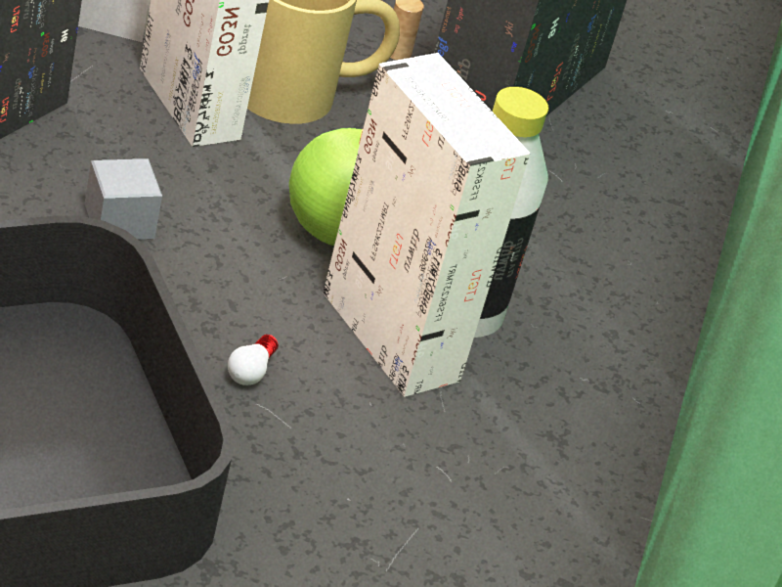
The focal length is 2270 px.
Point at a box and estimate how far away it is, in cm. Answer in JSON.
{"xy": [423, 222], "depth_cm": 125.1}
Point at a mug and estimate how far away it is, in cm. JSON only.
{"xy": [311, 56], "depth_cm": 145.6}
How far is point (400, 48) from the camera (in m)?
1.564
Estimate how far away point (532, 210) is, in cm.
131.0
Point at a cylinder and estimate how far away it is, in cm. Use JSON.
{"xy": [407, 26], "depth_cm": 155.3}
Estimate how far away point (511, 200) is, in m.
1.239
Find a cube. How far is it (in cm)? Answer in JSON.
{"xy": [124, 196], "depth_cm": 133.9}
